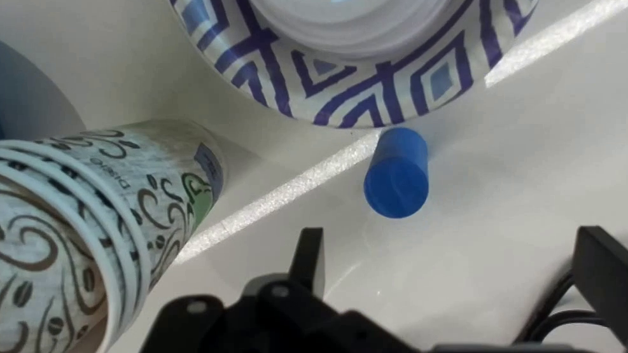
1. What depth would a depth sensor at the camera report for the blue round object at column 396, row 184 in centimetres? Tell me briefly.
Depth: 20.3 cm.
